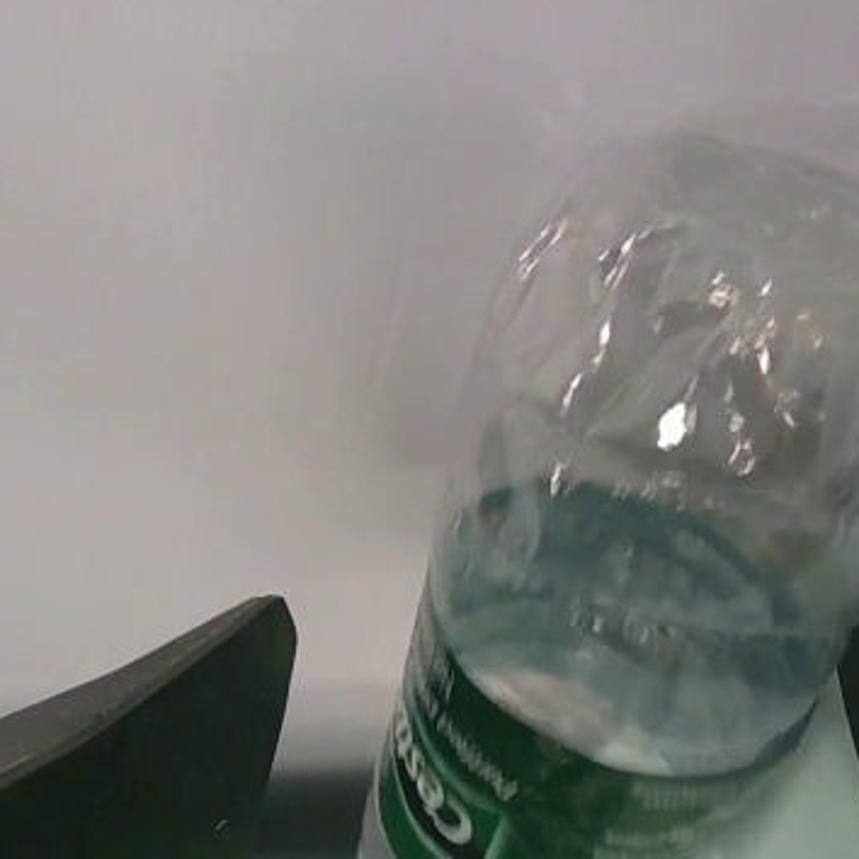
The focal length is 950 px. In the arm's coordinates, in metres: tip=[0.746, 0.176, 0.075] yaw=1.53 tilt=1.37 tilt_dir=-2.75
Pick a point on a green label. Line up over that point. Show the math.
Green label: at (547, 850)
Where the gripper would land: (564, 623)
Error right in the picture: about 0.006 m
Error up in the picture: about -0.033 m
Picture right, in the arm's axes = (cos(yaw), sin(yaw)) = (cos(1.53), sin(1.53)) = (0.041, 0.999)
Picture up, in the arm's axes = (-sin(yaw), cos(yaw)) = (-0.999, 0.041)
Move = error right * picture right + error up * picture up = 0.006 * (0.041, 0.999) + (-0.033) * (-0.999, 0.041) = (0.033, 0.005) m
Target = tip + move = (0.746, 0.176) + (0.033, 0.005) = (0.779, 0.181) m
Length of the move = sqrt(0.033^2 + 0.005^2) = 0.033 m
Lined up before moving (within 0.02 m)? 0.033 >= 0.02, so no
